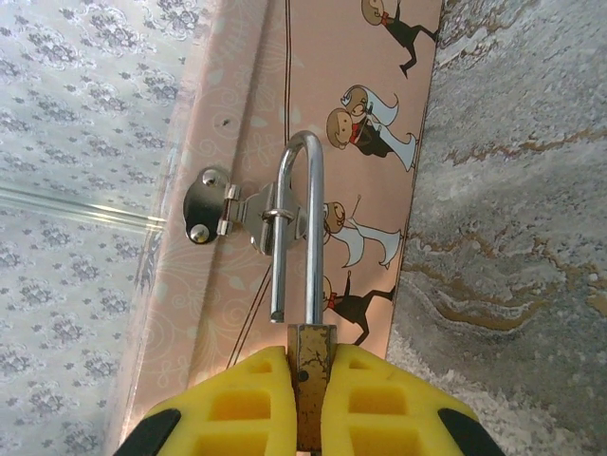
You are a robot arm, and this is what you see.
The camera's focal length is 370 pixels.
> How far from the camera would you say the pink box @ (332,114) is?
13.5 centimeters
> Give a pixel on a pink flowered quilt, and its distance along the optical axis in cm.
Not in the image
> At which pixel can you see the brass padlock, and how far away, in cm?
(311,372), 7.8 centimeters
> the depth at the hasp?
10.7 centimeters
